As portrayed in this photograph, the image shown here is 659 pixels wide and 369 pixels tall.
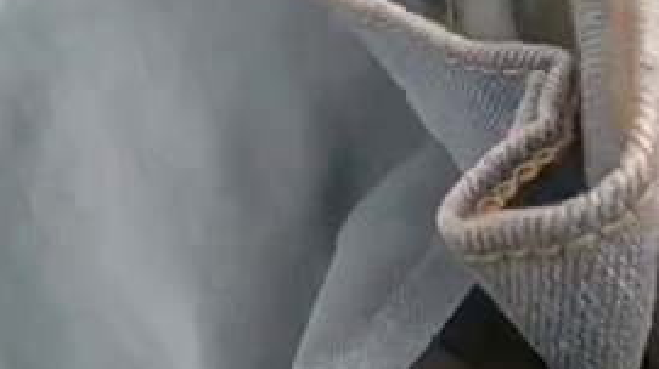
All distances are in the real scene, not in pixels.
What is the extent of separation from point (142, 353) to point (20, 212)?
0.044 metres

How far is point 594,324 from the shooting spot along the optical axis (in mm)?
75

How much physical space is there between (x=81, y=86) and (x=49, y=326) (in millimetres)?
55

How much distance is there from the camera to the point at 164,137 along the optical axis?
0.634 feet

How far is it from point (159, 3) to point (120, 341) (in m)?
0.078

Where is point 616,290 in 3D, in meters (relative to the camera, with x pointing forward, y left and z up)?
(0.075, -0.028, -0.011)

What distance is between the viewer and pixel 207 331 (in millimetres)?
185

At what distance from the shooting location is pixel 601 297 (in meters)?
0.075

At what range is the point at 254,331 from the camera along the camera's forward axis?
18.2 cm

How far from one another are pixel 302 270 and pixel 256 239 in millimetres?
13

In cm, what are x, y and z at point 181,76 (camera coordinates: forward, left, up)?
(19.4, 3.3, 2.6)

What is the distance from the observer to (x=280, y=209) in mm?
184

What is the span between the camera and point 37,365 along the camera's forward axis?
7.63 inches

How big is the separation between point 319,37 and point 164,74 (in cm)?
3.9

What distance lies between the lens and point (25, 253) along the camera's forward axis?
197 millimetres

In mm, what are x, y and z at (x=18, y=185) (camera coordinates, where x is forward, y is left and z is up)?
(199, 70, 0)

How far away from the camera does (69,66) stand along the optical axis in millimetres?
200

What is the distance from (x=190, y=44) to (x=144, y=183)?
0.034 metres
